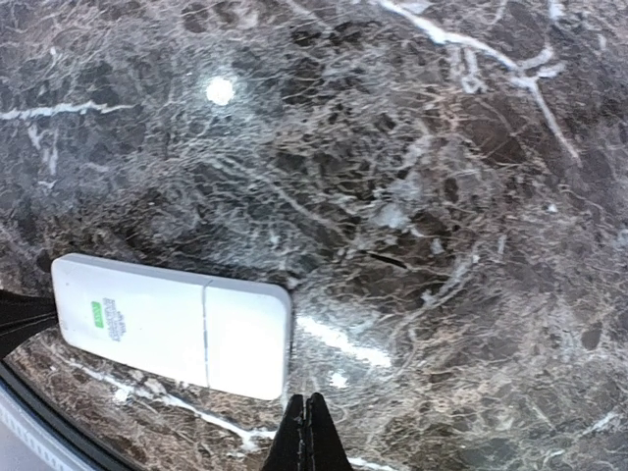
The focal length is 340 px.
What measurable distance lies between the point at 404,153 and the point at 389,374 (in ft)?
0.336

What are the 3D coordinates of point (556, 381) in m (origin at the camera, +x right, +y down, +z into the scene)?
(0.138, 0.079, 0.136)

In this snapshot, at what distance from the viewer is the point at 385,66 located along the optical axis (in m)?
0.127

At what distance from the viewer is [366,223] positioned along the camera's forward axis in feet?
0.458

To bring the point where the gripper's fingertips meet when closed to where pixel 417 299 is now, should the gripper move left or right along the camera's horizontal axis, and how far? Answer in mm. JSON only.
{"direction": "right", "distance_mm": 50}

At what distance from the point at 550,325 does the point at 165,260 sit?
197 millimetres

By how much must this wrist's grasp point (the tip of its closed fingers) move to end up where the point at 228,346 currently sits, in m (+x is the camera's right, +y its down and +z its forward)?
(-0.034, -0.003, 0.048)

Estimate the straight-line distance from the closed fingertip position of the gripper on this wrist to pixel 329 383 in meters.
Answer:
0.066

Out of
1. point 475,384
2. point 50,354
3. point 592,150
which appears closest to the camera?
point 592,150

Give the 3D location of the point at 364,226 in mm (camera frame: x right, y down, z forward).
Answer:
(25, -4, 140)

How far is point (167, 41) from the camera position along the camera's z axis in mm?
139

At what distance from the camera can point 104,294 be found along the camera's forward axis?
0.486 ft

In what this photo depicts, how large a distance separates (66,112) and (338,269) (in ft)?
0.584

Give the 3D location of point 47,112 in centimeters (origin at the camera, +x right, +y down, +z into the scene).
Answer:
(-16.0, -7.7, 15.7)

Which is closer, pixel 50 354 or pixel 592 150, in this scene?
pixel 592 150

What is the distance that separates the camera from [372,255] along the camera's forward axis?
14.2cm

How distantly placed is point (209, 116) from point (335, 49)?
0.063 meters

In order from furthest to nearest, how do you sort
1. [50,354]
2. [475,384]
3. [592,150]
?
[50,354] > [475,384] > [592,150]

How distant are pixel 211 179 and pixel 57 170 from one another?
108 mm

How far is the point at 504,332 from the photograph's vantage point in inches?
5.40

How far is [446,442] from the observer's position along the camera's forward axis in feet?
0.499

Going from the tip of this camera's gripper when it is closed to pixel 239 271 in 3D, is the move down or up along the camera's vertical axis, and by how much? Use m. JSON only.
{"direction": "up", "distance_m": 0.036}

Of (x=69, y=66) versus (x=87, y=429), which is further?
(x=87, y=429)

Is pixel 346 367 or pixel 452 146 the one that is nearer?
pixel 452 146

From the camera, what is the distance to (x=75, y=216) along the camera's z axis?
0.538 ft

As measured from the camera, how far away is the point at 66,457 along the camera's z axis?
0.212m

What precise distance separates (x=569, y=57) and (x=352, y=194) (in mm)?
129
